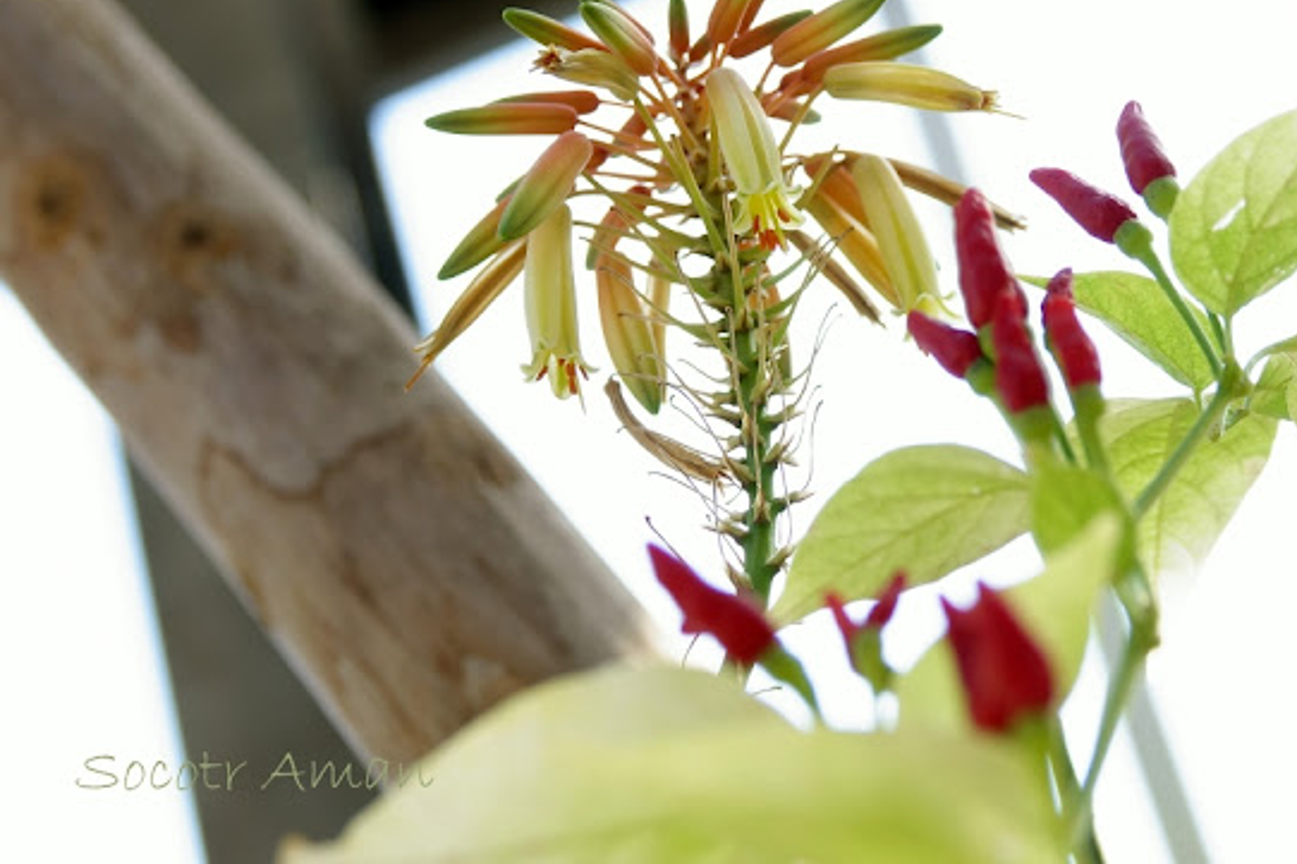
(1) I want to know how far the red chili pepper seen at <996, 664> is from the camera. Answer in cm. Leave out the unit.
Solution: 27.4
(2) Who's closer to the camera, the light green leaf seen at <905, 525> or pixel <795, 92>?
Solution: light green leaf seen at <905, 525>
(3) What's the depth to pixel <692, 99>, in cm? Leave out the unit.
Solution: 51.1
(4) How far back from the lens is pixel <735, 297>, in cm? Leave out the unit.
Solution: 47.0
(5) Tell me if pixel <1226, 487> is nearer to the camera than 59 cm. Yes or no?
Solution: yes
